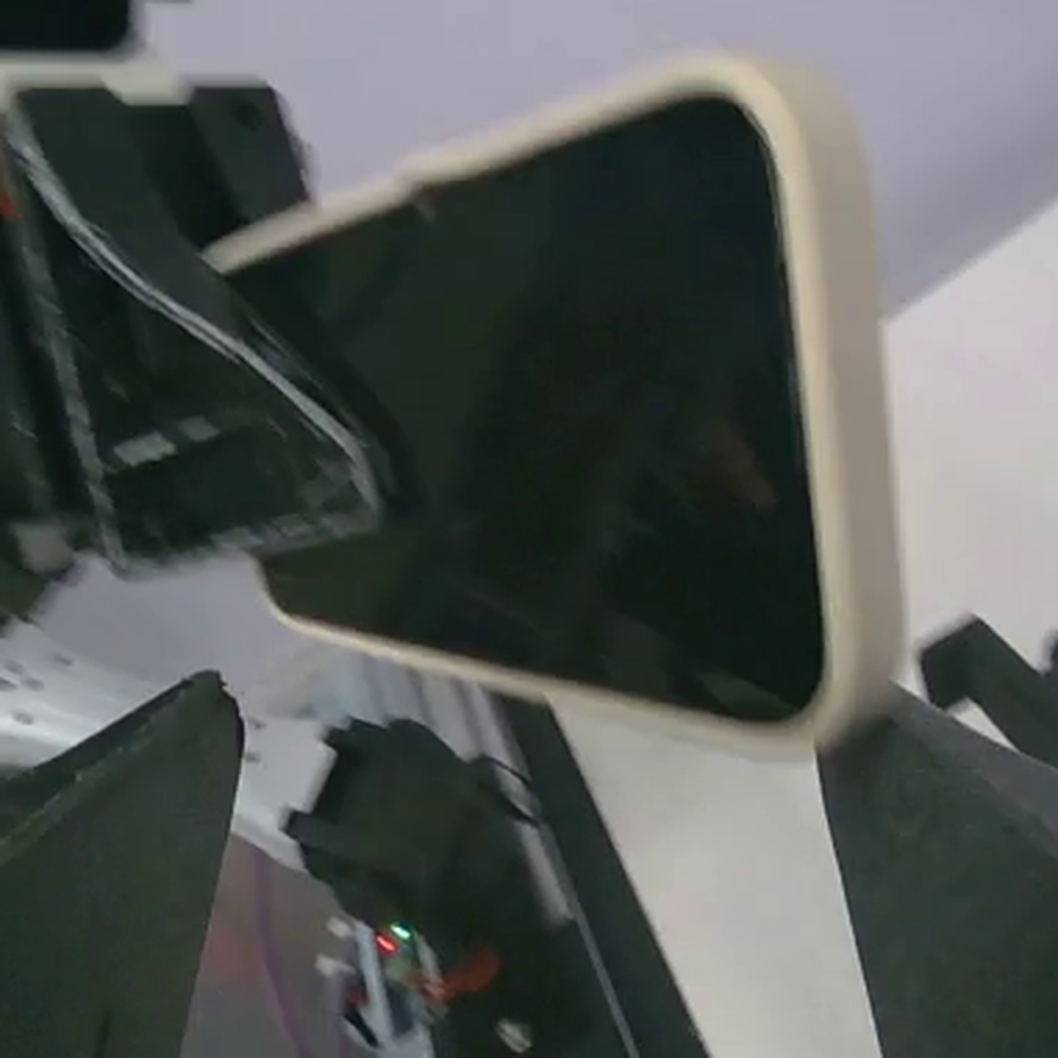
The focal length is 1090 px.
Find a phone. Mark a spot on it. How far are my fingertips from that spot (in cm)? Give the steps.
Where the fingertips would meet: pixel (526, 689), depth ≈ 14.9 cm
Phone: pixel (598, 312), depth ≈ 12.9 cm
Forward = object depth - fingertip depth = 12.9 - 14.9 = -2.0 cm
Right of the fingertips ≈ 0.9 cm
Down from the fingertips ≈ -4.7 cm
Distance = √(forward² + right² + down²) = √((-2.0)² + 0.9² + (-4.7)²) = 5.2 cm
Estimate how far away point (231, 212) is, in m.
0.23
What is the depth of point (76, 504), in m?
0.23
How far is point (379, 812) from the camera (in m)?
0.51
